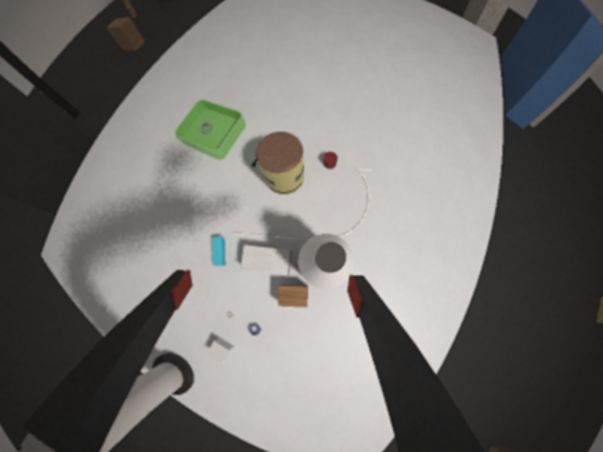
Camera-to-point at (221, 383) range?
Estimated at 39.2 cm.
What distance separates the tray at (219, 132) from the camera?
Estimated at 49.4 cm.
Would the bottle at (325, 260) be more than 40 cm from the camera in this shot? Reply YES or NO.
NO.
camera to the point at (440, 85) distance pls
51.8 cm, roughly.
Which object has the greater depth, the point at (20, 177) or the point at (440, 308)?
The point at (20, 177) sits farther back.
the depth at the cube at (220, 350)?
The camera is 37.8 cm from the cube at (220, 350).
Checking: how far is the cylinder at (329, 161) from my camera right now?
The depth is 45.1 cm.
